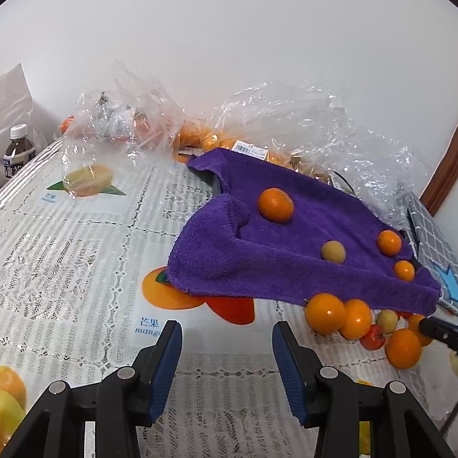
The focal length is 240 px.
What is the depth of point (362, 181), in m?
0.39
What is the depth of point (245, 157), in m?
0.31
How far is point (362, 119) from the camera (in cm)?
42.8
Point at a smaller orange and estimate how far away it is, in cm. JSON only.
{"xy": [275, 204], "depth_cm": 25.0}
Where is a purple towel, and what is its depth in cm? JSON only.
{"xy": [227, 250], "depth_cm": 16.5}
